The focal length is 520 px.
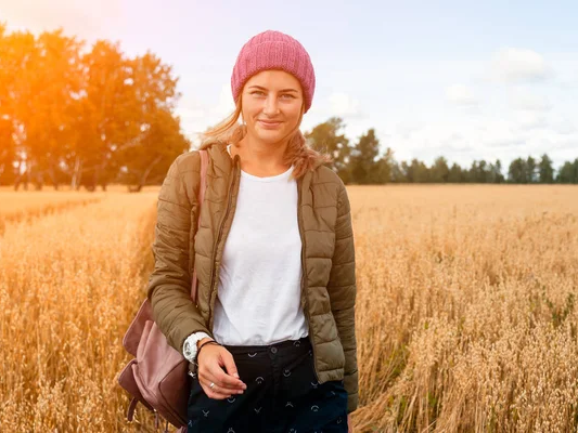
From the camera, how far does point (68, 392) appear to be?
3313mm

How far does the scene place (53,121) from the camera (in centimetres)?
3874

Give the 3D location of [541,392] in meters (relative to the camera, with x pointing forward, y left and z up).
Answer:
(2.84, -1.39, -0.97)

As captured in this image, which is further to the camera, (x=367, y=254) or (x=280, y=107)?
(x=367, y=254)

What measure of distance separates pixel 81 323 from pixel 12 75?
4034 cm

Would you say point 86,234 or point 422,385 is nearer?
point 422,385

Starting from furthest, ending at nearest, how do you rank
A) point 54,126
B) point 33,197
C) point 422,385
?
point 54,126 > point 33,197 > point 422,385

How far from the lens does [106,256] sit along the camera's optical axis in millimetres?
7207

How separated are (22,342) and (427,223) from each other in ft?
27.4

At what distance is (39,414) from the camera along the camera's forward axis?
104 inches

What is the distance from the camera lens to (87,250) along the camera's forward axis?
25.3 ft

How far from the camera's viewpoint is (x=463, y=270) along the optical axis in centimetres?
619

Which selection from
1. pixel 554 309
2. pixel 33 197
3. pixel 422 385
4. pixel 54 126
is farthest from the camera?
pixel 54 126

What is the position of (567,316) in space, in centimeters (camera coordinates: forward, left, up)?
(394, -214, -77)

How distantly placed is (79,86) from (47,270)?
39655 mm

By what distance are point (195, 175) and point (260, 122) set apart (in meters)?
0.31

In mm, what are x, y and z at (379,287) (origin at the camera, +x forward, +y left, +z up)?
(4915, -857, -676)

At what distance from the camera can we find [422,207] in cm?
1694

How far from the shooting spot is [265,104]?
1871 millimetres

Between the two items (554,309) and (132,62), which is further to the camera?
(132,62)

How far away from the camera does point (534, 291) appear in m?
4.78

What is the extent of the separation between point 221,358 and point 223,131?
89 cm

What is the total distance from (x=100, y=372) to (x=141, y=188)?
1951 inches
